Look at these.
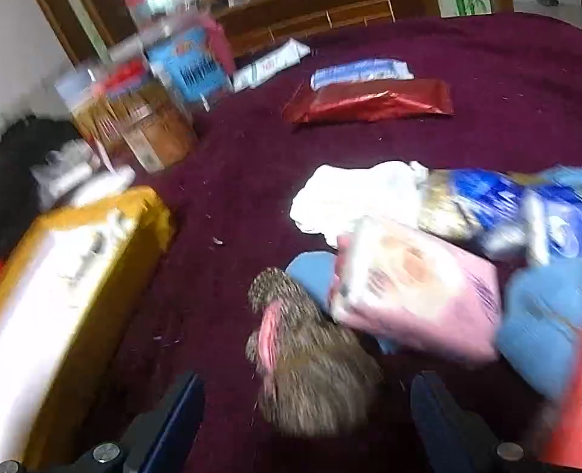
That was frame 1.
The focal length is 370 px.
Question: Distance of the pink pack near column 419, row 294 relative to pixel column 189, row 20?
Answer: 530 mm.

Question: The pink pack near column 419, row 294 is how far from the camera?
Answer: 149 mm.

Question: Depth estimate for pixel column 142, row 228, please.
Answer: 291 mm.

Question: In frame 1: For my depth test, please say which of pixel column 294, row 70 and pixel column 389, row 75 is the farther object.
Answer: Pixel column 294, row 70.

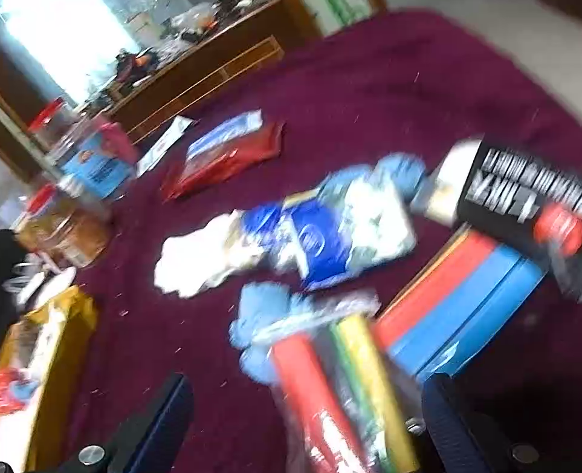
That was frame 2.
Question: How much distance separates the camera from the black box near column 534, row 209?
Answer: 163 mm.

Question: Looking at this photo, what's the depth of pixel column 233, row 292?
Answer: 292 mm.

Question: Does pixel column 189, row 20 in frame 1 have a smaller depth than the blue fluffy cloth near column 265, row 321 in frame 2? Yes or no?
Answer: No.

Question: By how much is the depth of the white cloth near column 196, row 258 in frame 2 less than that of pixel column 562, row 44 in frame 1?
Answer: 65 mm.

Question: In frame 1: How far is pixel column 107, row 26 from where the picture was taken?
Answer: 1270 mm.

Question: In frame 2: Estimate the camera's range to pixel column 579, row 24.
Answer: 1626 mm.

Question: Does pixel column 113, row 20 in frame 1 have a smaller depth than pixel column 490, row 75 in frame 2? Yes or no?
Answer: No.

